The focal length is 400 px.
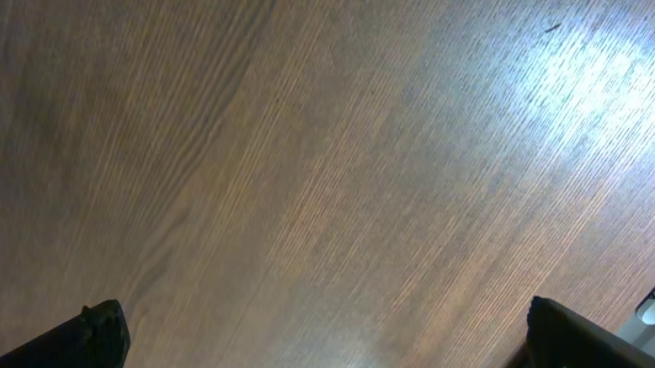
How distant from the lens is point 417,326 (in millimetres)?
345

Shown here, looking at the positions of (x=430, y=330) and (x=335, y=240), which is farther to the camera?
(x=430, y=330)

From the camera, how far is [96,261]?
31.1 centimetres

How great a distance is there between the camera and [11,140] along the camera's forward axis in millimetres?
274

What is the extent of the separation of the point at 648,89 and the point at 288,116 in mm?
250

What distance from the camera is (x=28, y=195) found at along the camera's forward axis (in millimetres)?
289

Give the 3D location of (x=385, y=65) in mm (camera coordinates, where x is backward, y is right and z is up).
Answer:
(-266, 39, 79)

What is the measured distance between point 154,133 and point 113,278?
5.08 inches

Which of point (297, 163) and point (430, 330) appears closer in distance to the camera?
point (297, 163)

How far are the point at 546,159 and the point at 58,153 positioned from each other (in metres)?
0.35

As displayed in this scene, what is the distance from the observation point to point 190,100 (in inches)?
10.59

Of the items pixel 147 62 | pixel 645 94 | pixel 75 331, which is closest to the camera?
pixel 75 331

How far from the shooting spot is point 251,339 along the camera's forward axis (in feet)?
1.12

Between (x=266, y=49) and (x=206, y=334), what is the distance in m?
0.24

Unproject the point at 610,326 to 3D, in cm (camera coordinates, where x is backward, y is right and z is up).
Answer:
(-35.2, 24.5, -12.4)

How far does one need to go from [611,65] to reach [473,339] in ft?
0.78

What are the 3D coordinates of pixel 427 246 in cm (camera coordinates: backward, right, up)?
(-31.6, 7.9, -4.9)

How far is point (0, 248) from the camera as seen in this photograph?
30.3 centimetres

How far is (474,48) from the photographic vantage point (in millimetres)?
264

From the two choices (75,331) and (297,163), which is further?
(297,163)

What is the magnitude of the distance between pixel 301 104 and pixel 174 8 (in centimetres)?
10.1

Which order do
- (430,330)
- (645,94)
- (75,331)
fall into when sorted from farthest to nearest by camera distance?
(430,330)
(645,94)
(75,331)

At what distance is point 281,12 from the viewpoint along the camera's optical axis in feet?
0.82
